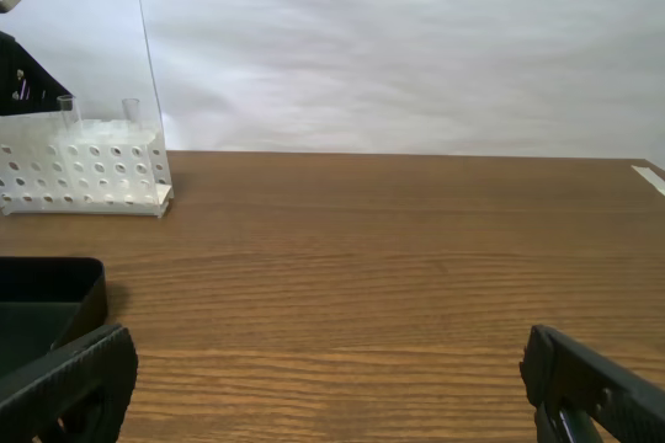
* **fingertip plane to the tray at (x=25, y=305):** 18.3 centimetres
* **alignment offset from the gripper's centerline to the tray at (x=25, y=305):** 25.6 centimetres left and 14.3 centimetres down
